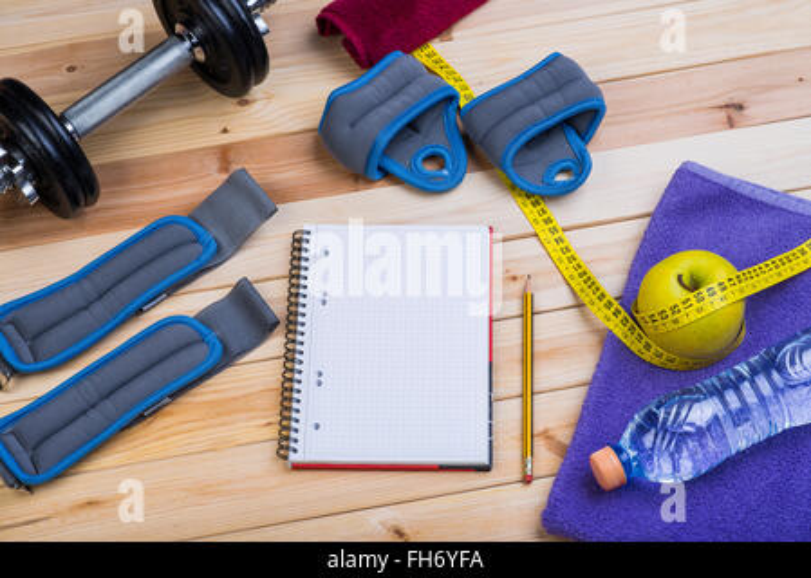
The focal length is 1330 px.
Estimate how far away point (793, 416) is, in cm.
104.4
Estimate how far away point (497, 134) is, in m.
1.120
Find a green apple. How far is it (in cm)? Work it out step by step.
Location: (680, 288)
Opposite edges: (669, 257), (717, 356)
Apparent span = √((717 − 669)² + (356 − 257)²) = 110 px
True span ≈ 8.5 cm
Distance from the camera = focal length × true span / apparent span = 1330 × 8.5 / 110 = 102.8 cm
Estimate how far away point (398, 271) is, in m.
1.099
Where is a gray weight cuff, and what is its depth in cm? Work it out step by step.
Location: (398, 125)
Opposite edges: (331, 94), (466, 158)
Apparent span = √((466 − 331)² + (158 − 94)²) = 149 px
True span ≈ 12.7 cm
Distance from the camera = focal length × true span / apparent span = 1330 × 12.7 / 149 = 113.4 cm
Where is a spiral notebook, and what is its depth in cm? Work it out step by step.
Location: (389, 349)
Opposite edges: (378, 468), (400, 226)
Apparent span = √((400 − 378)² + (468 − 226)²) = 243 px
True span ≈ 19.7 cm
Distance from the camera = focal length × true span / apparent span = 1330 × 19.7 / 243 = 107.8 cm
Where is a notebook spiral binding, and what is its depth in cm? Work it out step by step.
Location: (293, 345)
Opposite edges: (286, 457), (302, 232)
Apparent span = √((302 − 286)² + (457 − 232)²) = 226 px
True span ≈ 18.3 cm
Distance from the camera = focal length × true span / apparent span = 1330 × 18.3 / 226 = 107.7 cm
